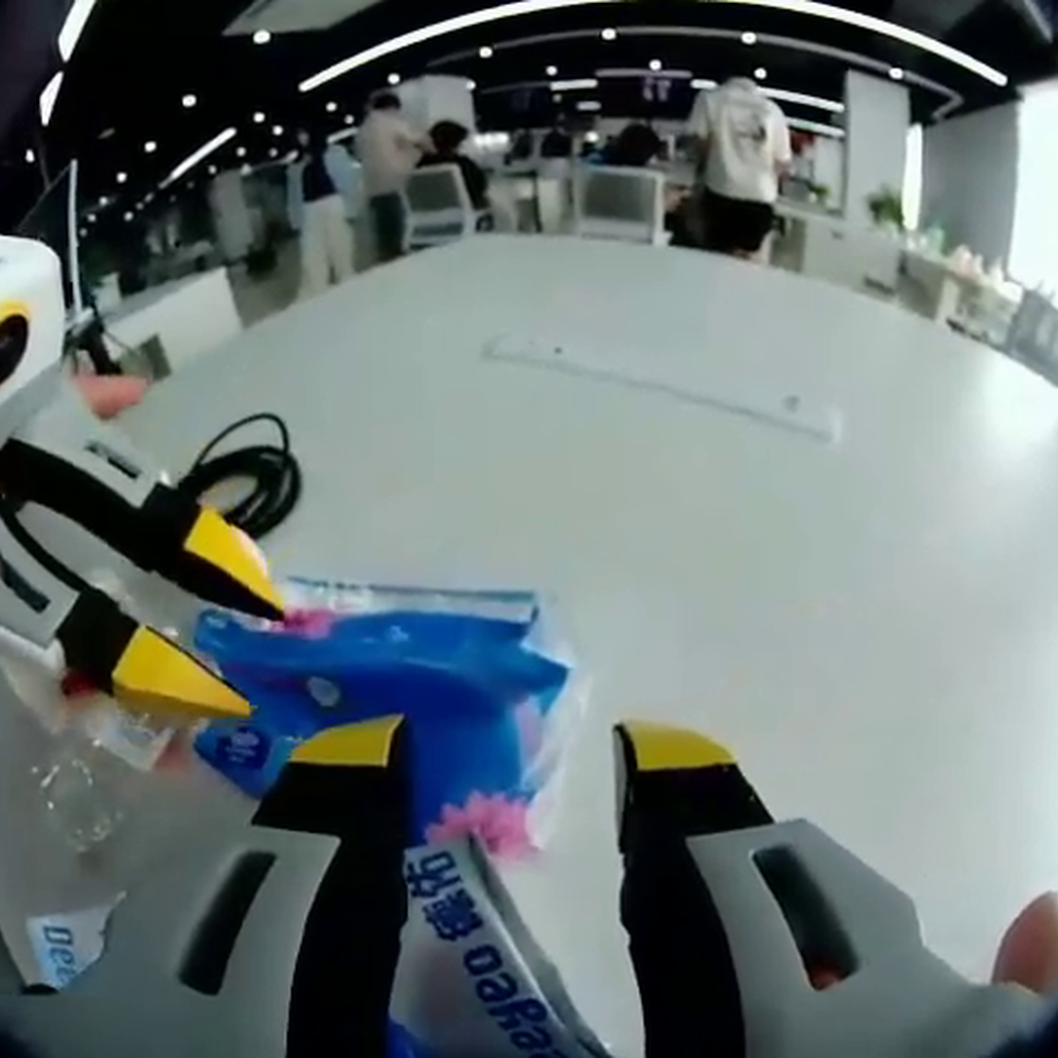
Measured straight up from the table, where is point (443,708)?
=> It's 23 millimetres up.
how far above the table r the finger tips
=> I'd estimate 34 millimetres.
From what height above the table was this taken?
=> The camera is at 162 millimetres.
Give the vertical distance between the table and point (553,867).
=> It's 0 millimetres up.
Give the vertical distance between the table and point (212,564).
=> Its height is 65 millimetres.
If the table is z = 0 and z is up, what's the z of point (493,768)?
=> It's 17 millimetres up.
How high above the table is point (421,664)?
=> It's 33 millimetres up.
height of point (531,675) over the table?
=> It's 38 millimetres up.
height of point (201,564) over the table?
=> It's 67 millimetres up.
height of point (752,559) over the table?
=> Its height is 0 millimetres.
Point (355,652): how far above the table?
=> It's 32 millimetres up.
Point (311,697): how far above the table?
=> Its height is 17 millimetres.
